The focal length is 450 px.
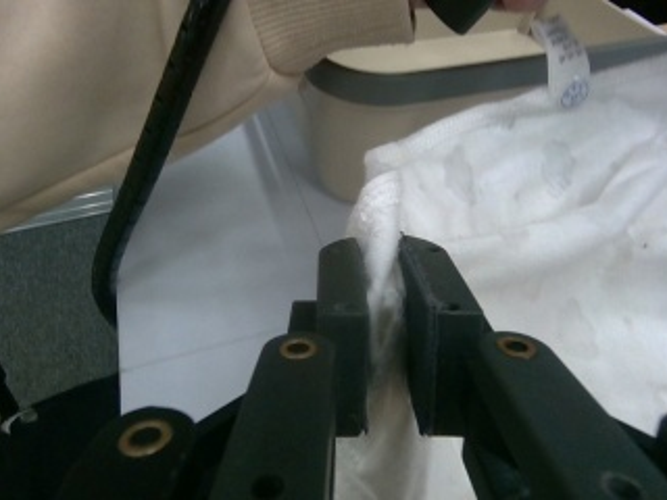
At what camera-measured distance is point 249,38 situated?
0.528ft

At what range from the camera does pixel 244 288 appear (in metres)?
0.229

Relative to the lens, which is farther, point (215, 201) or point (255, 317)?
point (215, 201)

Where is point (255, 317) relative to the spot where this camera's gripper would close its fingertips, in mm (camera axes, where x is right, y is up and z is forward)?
(-47, -26, 106)

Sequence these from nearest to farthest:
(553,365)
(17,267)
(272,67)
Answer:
(553,365) → (272,67) → (17,267)

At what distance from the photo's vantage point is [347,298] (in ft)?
0.263

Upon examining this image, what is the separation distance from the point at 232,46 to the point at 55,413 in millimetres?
245

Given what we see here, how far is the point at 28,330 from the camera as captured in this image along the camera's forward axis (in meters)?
0.918

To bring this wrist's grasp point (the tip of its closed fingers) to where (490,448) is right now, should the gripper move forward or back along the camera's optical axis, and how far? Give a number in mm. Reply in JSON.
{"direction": "back", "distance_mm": 45}

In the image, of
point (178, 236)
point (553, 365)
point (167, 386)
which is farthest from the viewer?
point (178, 236)

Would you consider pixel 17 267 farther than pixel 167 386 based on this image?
Yes

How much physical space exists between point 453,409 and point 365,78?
159mm

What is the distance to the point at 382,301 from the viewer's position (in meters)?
0.092

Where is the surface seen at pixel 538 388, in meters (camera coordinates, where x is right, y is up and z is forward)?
(0.028, -0.019, 0.060)

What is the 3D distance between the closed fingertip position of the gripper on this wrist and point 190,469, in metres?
0.066

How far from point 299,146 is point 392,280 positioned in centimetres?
21.8

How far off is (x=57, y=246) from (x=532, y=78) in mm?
1111

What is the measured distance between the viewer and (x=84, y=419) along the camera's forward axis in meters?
0.268

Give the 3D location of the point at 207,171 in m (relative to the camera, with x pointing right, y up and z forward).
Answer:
(-0.078, 0.048, 0.280)

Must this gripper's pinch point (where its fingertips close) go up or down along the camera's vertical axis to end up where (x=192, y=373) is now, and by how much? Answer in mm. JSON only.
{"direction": "down", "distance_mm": 48}

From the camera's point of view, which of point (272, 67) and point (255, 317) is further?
point (255, 317)

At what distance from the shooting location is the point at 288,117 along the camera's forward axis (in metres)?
0.313

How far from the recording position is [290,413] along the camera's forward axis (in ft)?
0.190

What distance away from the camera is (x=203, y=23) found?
0.141 meters

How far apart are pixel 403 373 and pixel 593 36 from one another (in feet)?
1.178

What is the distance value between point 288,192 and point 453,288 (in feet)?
0.656

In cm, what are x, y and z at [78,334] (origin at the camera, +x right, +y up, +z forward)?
(-51.5, -17.1, 91.4)
